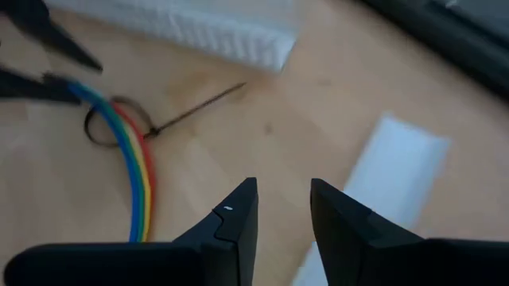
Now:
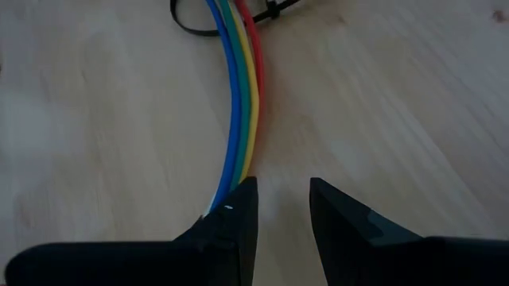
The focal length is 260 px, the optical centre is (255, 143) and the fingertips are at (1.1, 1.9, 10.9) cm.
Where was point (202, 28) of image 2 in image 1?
[107, 142]
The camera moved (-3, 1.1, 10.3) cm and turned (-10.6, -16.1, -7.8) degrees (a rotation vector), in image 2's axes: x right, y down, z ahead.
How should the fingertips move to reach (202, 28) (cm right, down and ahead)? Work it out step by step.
Same point in image 1: (107, 142)
Lens distortion: small
Without the rotation = (107, 142) rotated by (10.6, 16.1, 7.8) degrees = (195, 82)
Disparity in y = 82 - 28 = 54 px
Pixels from centre = 82 - 143 = -61 px
Depth = (focal length × move down - pixels from centre × move ahead) / disparity = (260 × 1.1 - (-61) × 10.3) / 54 = (286 - (-628.3)) / 54 = 914.3 / 54 = 16.9 cm
Right of the camera = (x - centre x) × depth / focal length = (202 - 255) × 16.9 / 260 = -3.4 cm
Down from the camera = (y - centre y) × depth / focal length = (28 - 143) × 16.9 / 260 = -7.5 cm
From the fingertips = (right, down, depth) - fingertips = (-3.4, -7.5, 16.9) - (1.1, 1.9, 10.9) = (-4.5, -9.4, 6.0) cm
Would closing now pinch that exact spot? no
